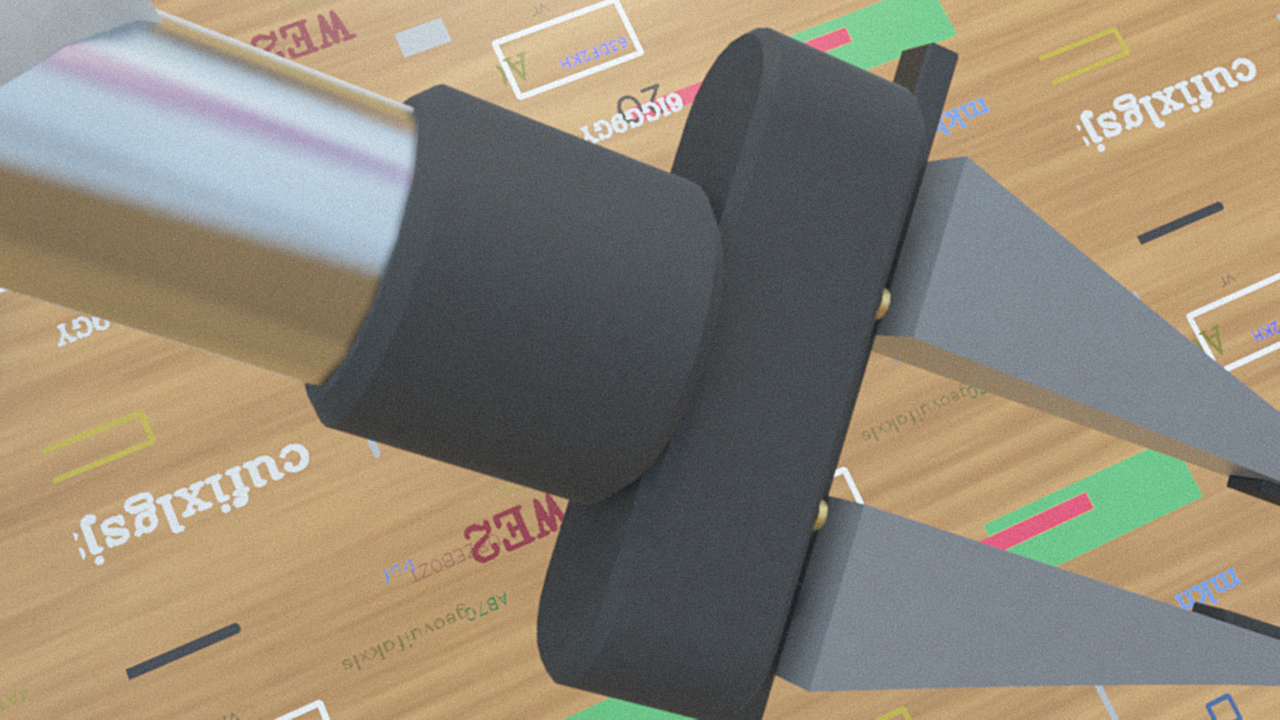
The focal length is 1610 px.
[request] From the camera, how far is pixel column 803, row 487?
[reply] About 24.2 centimetres.
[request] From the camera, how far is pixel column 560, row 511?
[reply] About 55.7 centimetres.
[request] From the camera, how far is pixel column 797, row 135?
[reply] About 23.9 centimetres.
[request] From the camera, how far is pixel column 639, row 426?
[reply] About 22.3 centimetres.
